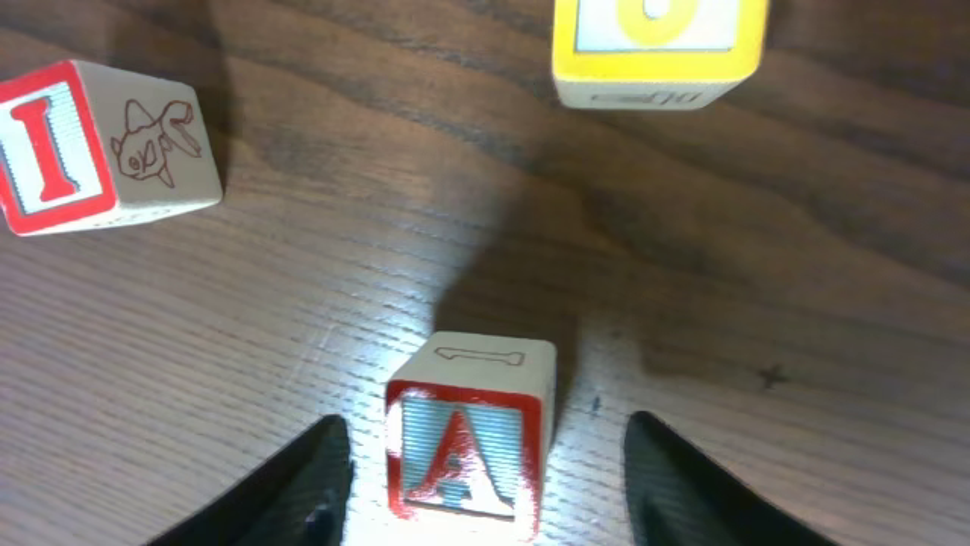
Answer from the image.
Lateral offset, tool tip to the block seen at [647, 53]? Use meters.
right 0.025 m

Along the direction of approach, how far does the block seen at [647, 53] lie ahead of the tips? Use meters.
approximately 0.007 m

Which vertical adjustment, up or down in the camera picture, aims the jaws straight at the block seen at [647, 53]?
up

